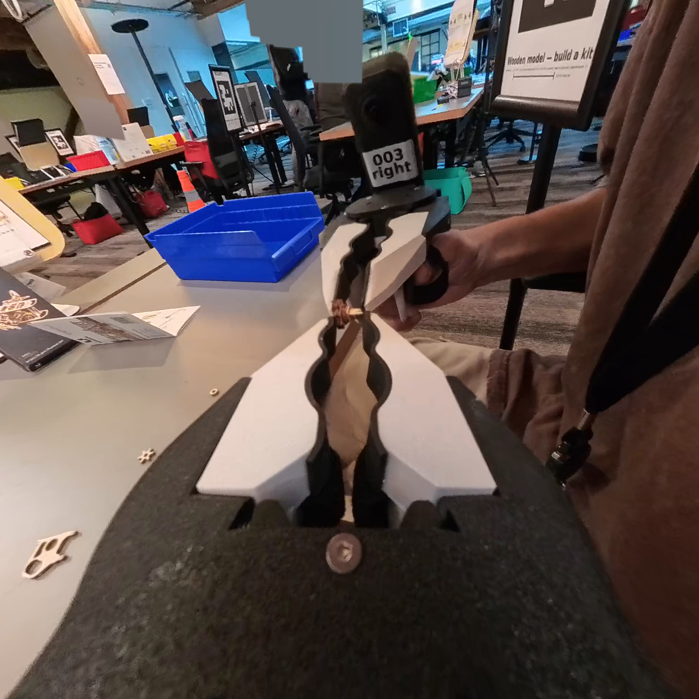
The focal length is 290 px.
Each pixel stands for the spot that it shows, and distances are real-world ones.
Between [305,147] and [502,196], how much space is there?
1.66m

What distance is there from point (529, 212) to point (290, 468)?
570 millimetres

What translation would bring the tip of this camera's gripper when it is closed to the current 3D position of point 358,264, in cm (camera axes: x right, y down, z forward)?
(0.6, -4.5, 5.2)

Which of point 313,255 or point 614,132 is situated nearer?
point 614,132

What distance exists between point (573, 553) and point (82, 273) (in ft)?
13.26

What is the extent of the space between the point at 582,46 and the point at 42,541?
71.5 cm

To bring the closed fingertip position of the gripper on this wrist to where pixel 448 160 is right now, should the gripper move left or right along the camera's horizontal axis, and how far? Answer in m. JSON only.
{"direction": "right", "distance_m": 0.898}

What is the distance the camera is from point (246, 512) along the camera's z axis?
61mm

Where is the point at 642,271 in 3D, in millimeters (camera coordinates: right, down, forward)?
(151, -40, 151)

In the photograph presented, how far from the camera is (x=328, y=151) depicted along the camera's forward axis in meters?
2.07

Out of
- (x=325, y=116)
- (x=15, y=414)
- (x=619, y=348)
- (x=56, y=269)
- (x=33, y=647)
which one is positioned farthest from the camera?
(x=56, y=269)

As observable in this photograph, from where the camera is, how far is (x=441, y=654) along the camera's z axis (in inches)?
1.56

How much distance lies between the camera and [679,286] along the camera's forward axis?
0.12m

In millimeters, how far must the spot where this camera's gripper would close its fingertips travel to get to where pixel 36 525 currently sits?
347

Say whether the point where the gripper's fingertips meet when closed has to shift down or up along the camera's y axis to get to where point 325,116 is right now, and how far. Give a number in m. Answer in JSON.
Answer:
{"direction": "up", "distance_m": 1.575}

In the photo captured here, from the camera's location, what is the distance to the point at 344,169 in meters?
2.17

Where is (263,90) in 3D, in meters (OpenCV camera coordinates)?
(-0.981, -2.943, 3.328)

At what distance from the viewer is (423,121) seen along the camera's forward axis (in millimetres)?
1385

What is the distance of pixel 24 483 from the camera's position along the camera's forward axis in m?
0.30

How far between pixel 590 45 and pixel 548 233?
0.23 m

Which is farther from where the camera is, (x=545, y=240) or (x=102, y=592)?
(x=545, y=240)

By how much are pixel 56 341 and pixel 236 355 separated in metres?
0.33

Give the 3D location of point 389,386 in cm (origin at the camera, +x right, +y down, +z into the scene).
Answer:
(1.3, 1.2, 9.2)

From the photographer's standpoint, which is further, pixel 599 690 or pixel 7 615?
pixel 7 615

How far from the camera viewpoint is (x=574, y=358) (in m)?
0.21

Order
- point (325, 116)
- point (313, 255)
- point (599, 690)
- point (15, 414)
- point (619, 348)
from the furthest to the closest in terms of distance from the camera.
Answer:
point (325, 116) > point (313, 255) > point (15, 414) > point (619, 348) > point (599, 690)

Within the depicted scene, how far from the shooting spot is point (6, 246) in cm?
50.7
